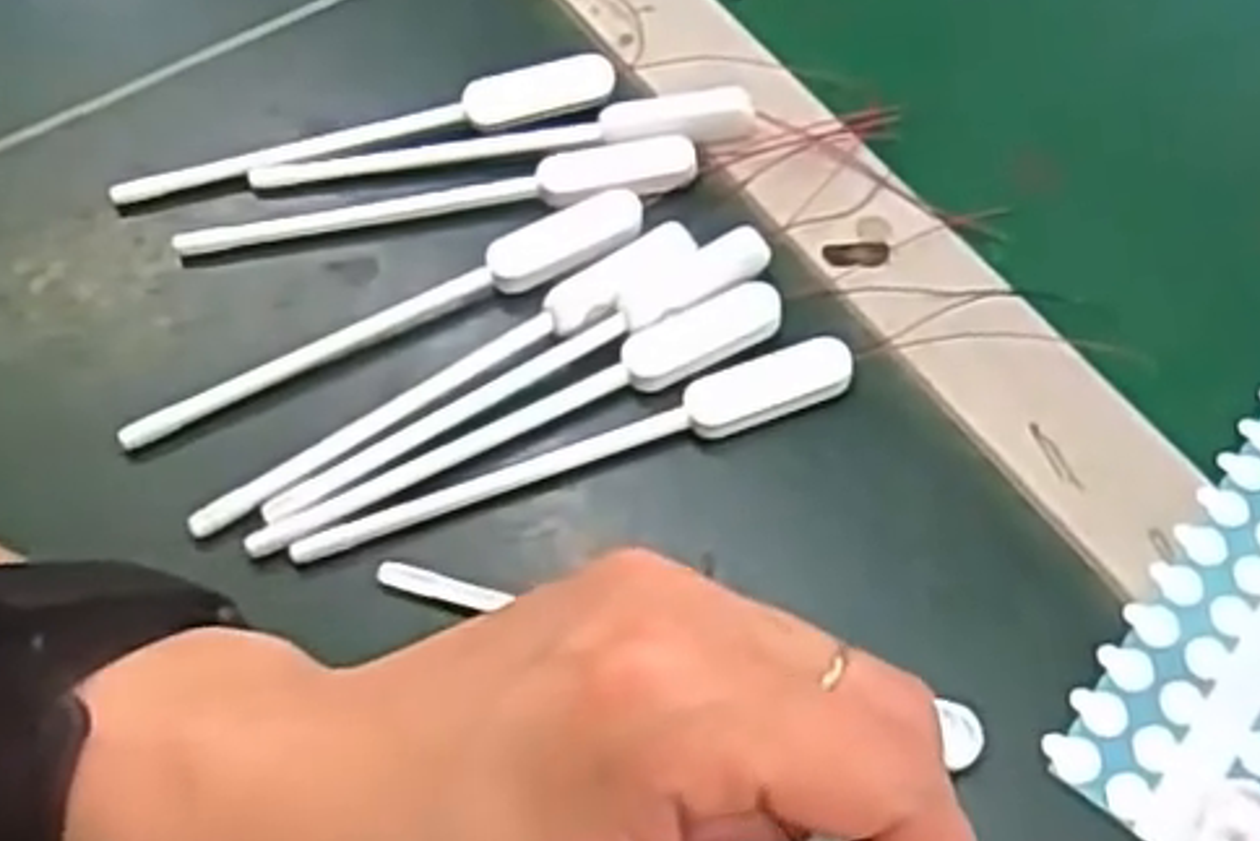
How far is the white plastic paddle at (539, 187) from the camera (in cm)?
41.7
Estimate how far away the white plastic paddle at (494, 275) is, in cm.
39.5
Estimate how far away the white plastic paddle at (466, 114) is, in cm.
43.5
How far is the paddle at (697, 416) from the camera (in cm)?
37.3
